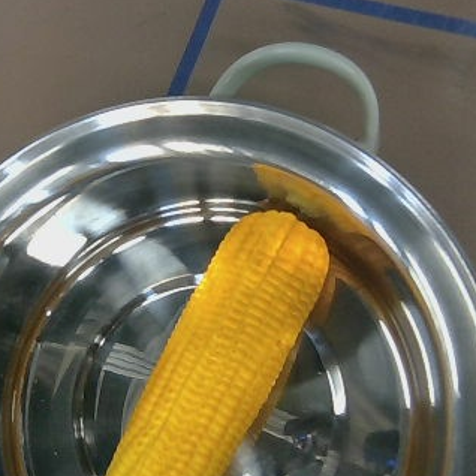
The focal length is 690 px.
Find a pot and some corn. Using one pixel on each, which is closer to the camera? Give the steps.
Pot: pixel (36, 310), depth ≈ 34.1 cm
Corn: pixel (211, 380), depth ≈ 28.9 cm
Compare the depths: 28.9 < 34.1
Answer: corn
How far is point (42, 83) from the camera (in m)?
0.453
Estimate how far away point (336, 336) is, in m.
0.323
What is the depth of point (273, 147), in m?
0.272
